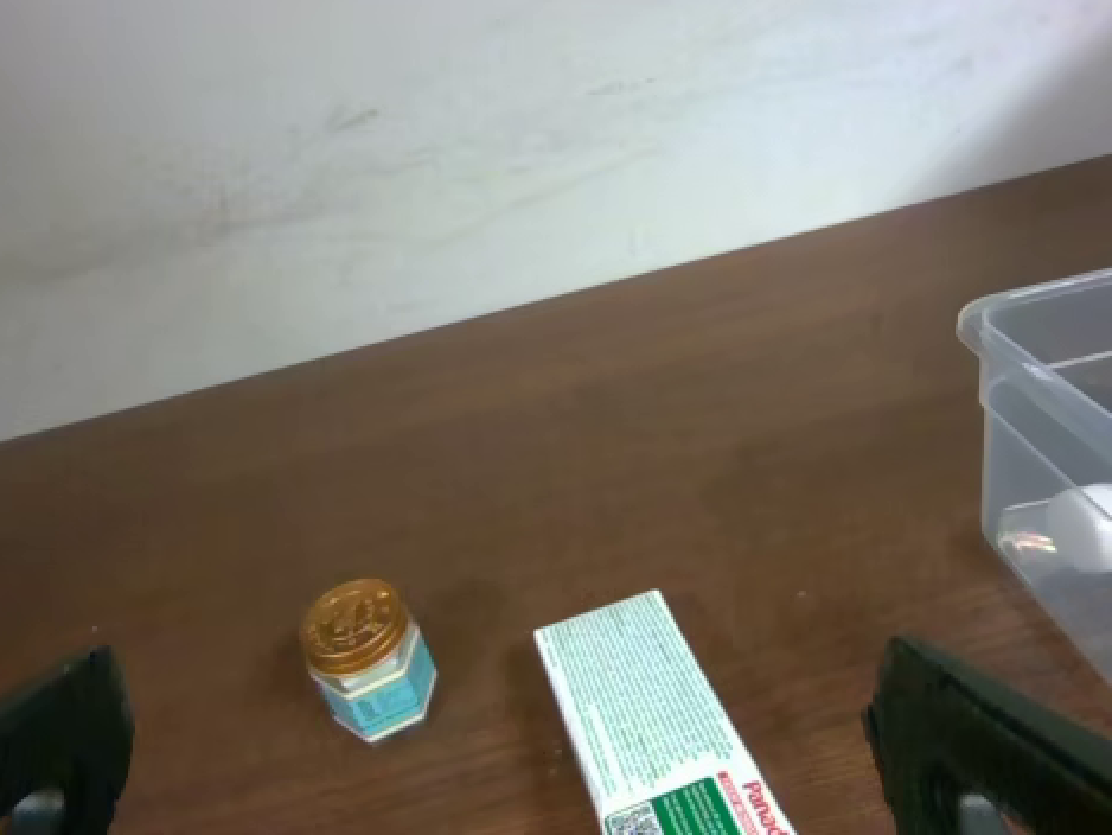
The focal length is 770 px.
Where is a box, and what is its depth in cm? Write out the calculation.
Position in the image: (676, 783)
Edges: (580, 760), (721, 711)
Size in pixels = √((721 − 580)² + (760 − 711)²) = 149 px
Actual size ≈ 4.6 cm
Distance from the camera = focal length × actual size / size in pixels = 770 × 4.6 / 149 = 23.8 cm
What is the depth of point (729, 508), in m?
0.36
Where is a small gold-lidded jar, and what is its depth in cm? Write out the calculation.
Position in the image: (359, 634)
Edges: (334, 589), (402, 726)
Size in pixels = √((402 − 334)² + (726 − 589)²) = 153 px
Actual size ≈ 5.9 cm
Distance from the camera = focal length × actual size / size in pixels = 770 × 5.9 / 153 = 29.7 cm
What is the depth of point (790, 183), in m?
0.59
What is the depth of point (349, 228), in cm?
57.8
